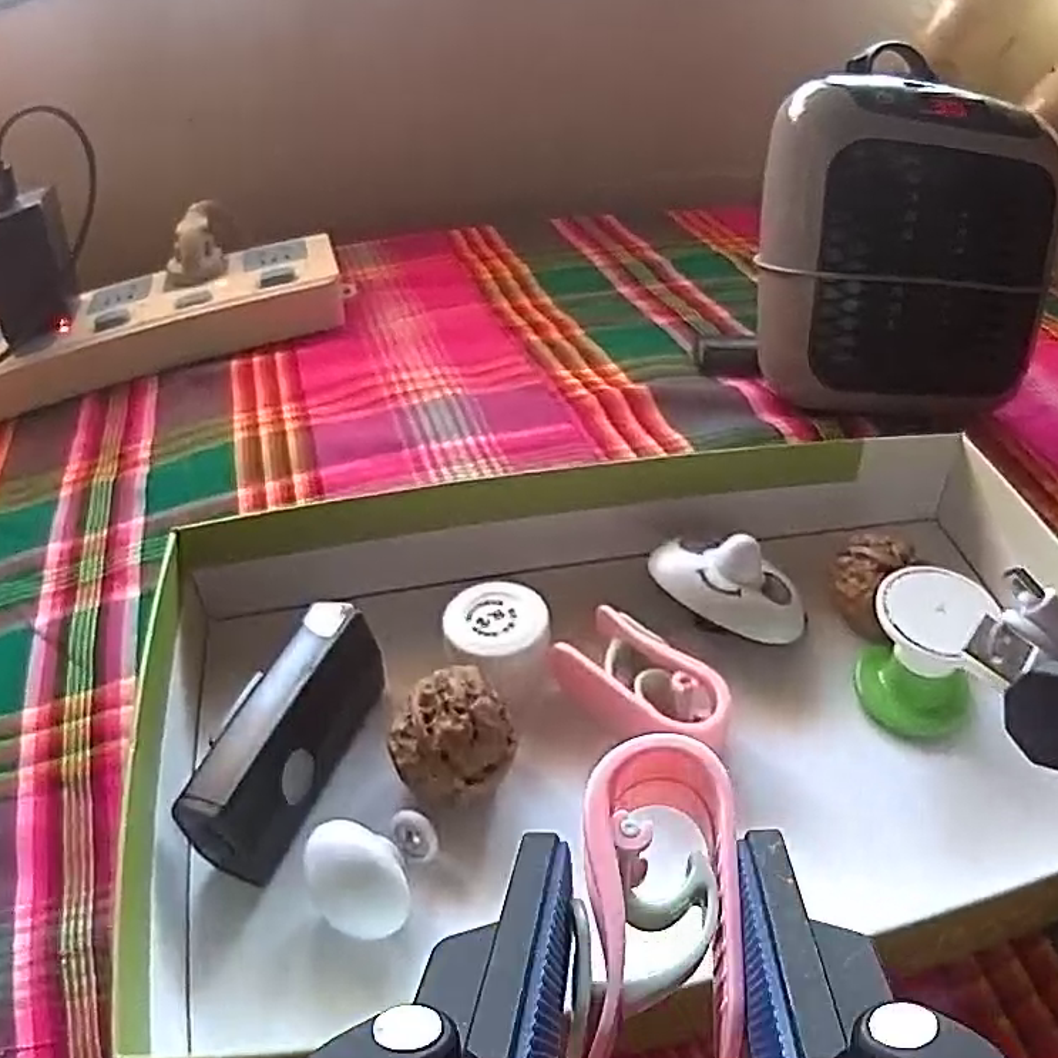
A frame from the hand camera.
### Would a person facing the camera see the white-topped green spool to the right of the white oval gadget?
no

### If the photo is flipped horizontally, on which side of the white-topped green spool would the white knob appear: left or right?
right

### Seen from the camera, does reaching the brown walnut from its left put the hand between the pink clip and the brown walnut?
no

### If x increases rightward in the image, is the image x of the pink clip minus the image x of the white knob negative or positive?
positive

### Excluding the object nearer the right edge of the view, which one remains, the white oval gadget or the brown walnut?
the brown walnut

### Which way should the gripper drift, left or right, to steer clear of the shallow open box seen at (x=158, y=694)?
right

